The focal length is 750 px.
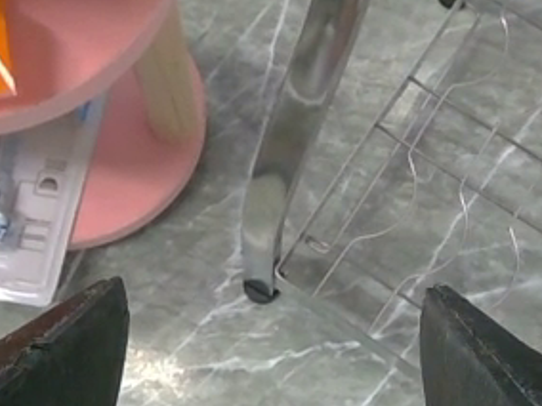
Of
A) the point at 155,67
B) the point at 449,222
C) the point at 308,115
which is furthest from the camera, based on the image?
the point at 449,222

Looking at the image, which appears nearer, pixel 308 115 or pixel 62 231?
pixel 308 115

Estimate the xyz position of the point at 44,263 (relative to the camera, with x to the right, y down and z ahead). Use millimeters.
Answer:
(-135, 37, 452)

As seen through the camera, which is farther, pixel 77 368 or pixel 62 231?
pixel 62 231

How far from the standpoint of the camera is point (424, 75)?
1.754 feet

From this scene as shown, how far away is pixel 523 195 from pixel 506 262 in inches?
1.97

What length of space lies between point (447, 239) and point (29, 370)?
0.420m

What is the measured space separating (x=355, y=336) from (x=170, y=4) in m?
0.235

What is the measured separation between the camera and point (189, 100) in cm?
44.7

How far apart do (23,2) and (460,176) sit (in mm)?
306

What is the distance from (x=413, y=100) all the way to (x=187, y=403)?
0.840ft

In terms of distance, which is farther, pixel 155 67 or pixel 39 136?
pixel 39 136

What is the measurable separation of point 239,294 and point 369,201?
4.20 inches

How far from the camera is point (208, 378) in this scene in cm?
46.0

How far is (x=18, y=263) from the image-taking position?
45.2 cm

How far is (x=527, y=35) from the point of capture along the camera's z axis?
1.794 ft

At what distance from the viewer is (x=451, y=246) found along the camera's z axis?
49.0cm

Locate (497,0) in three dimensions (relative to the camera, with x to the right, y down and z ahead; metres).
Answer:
(0.168, -0.150, 0.552)

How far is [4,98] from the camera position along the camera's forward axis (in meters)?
0.305

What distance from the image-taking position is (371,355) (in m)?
0.465

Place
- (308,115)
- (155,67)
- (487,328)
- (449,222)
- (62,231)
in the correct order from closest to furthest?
(487,328) < (308,115) < (155,67) < (62,231) < (449,222)

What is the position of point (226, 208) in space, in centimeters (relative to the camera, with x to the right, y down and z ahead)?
(-2.9, 0.4, 49.8)

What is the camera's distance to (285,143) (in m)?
0.316
